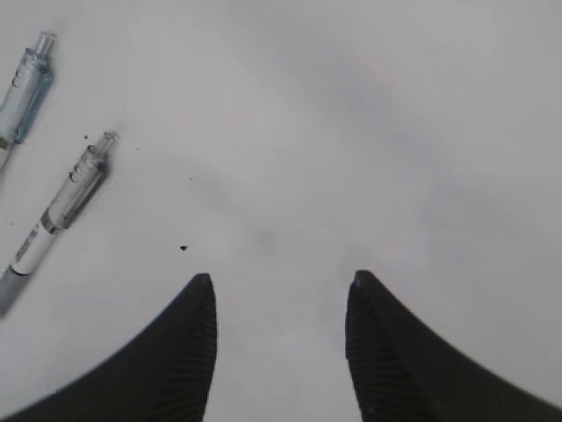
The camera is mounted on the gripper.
Q: In pixel coordinates where y counts downward from the top row, which of the grey pen at column 32, row 81 or the white pen at column 84, row 179 has the larger y value?
(a) the grey pen
(b) the white pen
A: b
Q: If the photo is rotated 90 degrees clockwise, which ends up farther left: the grey pen at column 32, row 81 or the white pen at column 84, row 179?
(a) the grey pen
(b) the white pen
A: b
